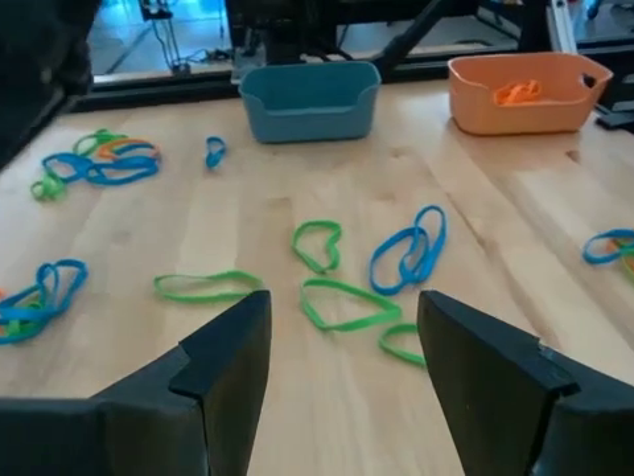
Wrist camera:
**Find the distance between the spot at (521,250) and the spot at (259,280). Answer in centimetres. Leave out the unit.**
19.6

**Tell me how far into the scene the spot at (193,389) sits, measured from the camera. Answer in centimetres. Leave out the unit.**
6.0

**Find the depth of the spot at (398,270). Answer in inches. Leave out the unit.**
12.1

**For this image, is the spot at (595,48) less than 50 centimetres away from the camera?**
No.

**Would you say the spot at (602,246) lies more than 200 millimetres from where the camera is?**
Yes.

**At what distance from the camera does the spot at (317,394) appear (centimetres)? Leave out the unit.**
23.5

